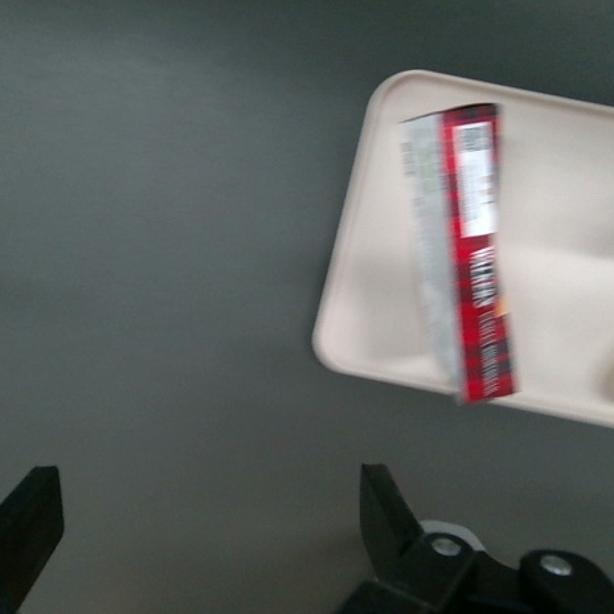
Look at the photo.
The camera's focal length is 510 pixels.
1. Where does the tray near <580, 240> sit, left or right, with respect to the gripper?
right
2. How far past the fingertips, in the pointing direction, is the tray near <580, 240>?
about 11.4 in
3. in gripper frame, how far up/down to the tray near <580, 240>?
2.4 in up
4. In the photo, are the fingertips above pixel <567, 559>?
yes
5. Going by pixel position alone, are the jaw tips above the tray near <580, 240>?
no
